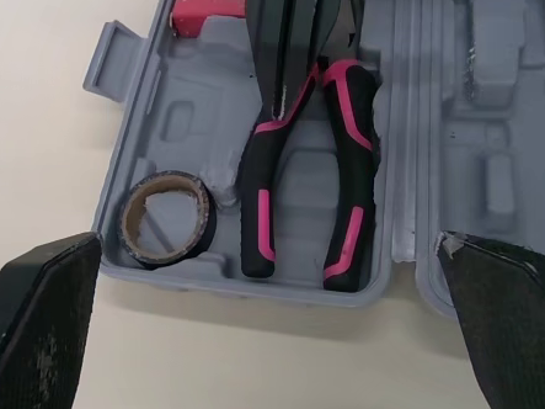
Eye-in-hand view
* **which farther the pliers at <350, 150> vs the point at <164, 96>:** The point at <164, 96>
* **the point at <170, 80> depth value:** 23.9 centimeters
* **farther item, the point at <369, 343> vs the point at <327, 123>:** The point at <327, 123>
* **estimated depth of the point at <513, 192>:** 18.9 centimeters
